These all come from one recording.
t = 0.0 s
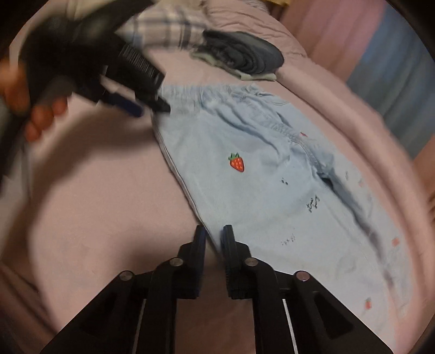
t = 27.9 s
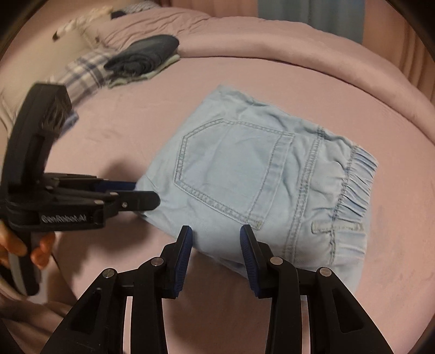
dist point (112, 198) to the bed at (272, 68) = 45 cm
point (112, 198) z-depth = 11 cm
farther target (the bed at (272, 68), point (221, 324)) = the bed at (272, 68)
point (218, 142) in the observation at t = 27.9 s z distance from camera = 18 cm
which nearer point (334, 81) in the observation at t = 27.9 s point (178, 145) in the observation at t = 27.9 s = point (178, 145) in the observation at t = 27.9 s
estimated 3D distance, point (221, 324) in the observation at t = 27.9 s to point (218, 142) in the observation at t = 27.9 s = 18 cm
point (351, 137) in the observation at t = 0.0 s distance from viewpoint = 34 cm
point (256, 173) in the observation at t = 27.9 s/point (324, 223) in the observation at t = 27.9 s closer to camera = point (324, 223) in the observation at t = 27.9 s
